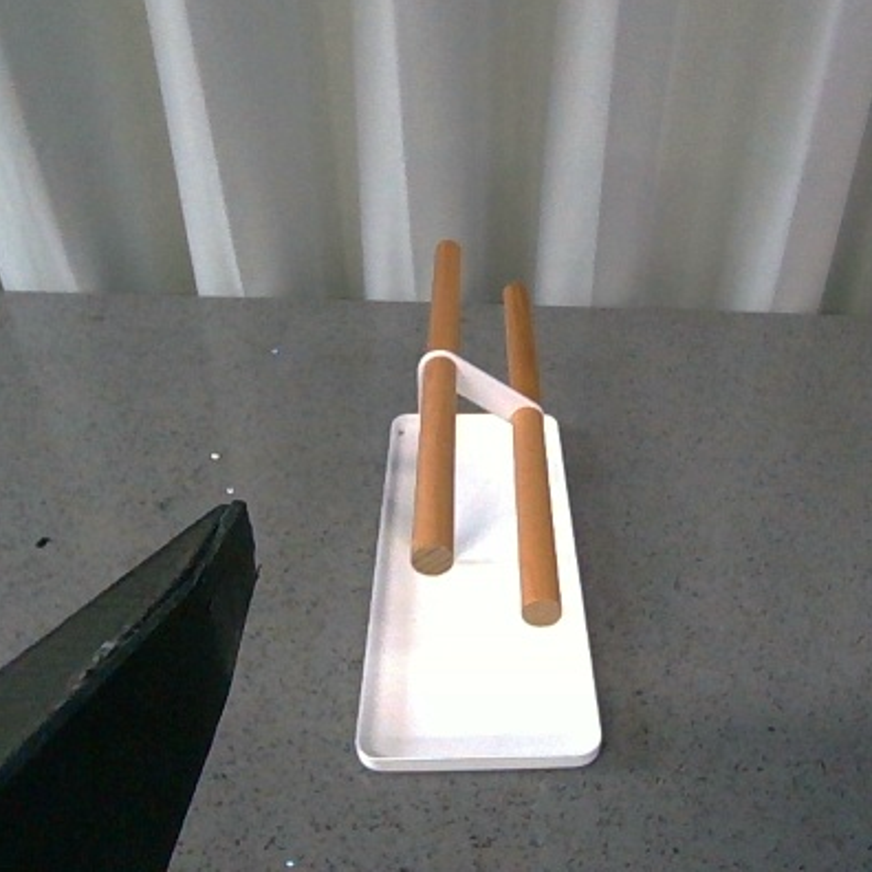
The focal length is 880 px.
Q1. How much left-right adjustment before the fingers are lined up with the white tray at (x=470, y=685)? (in inches) Return JSON. Count right as positive.
A1. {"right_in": -1.3}

Q2. According to the camera on the gripper, do we move up or down to point at the white tray? Return JSON.
A2. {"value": "down"}

Q3. How far forward of the tool tip is the white tray, along the tool axis? (in inches) Return JSON.
A3. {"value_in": 7.8}

